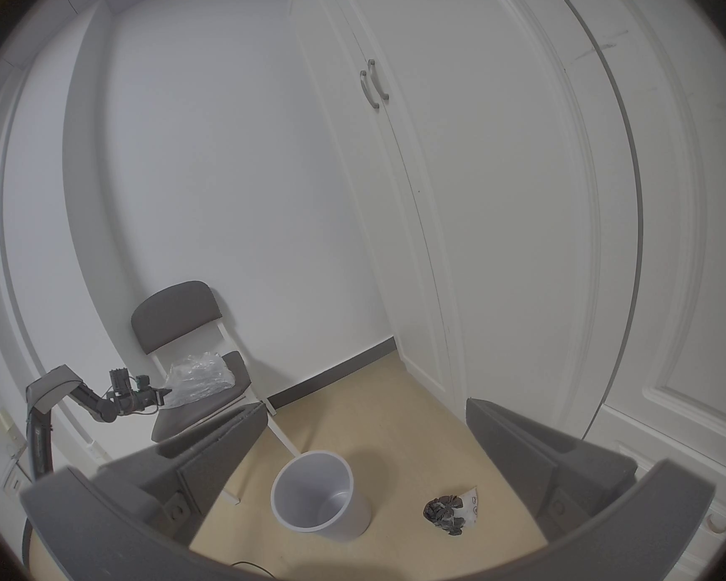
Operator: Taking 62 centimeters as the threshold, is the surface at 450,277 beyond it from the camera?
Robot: no
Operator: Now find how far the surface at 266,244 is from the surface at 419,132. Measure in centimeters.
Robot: 77.4 centimeters
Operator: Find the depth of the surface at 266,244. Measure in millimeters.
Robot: 906 millimeters
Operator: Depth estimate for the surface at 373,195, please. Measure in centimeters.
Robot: 62.2 centimeters
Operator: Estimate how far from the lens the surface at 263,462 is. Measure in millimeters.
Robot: 730 millimeters
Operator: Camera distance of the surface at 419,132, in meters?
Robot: 0.354 meters
